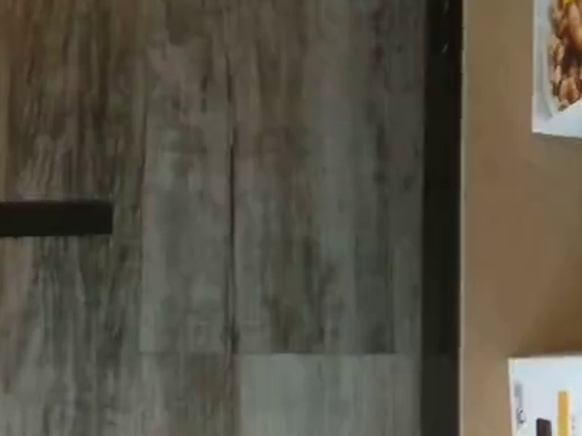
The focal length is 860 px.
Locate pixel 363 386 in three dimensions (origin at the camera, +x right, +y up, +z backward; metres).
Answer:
(0.039, -0.090, -0.455)

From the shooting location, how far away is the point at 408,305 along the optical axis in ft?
1.52

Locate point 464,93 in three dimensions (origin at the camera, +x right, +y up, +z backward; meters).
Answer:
(0.082, 0.058, -0.412)

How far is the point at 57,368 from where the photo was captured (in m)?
0.44

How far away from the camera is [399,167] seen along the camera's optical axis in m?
0.48

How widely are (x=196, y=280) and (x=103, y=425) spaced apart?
0.291 ft

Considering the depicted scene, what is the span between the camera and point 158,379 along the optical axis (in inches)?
17.55

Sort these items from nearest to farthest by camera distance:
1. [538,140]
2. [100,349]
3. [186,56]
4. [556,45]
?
1. [556,45]
2. [538,140]
3. [100,349]
4. [186,56]

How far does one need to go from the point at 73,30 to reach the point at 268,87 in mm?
109

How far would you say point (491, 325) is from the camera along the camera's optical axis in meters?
0.39

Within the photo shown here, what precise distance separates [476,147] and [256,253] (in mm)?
130

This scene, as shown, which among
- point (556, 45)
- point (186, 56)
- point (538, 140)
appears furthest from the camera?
point (186, 56)

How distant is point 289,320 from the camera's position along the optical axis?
0.46 meters

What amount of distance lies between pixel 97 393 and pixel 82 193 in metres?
0.11

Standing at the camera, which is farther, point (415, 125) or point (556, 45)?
point (415, 125)

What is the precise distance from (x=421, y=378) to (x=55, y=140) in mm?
233

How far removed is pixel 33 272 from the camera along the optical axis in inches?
17.74

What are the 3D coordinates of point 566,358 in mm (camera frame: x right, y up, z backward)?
(104, -53, -324)

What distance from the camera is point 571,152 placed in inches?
16.07

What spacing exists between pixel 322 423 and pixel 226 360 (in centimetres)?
6.1

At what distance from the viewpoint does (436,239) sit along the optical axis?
469 millimetres

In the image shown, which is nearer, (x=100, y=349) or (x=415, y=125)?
(x=100, y=349)

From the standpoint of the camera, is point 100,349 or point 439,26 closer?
point 100,349
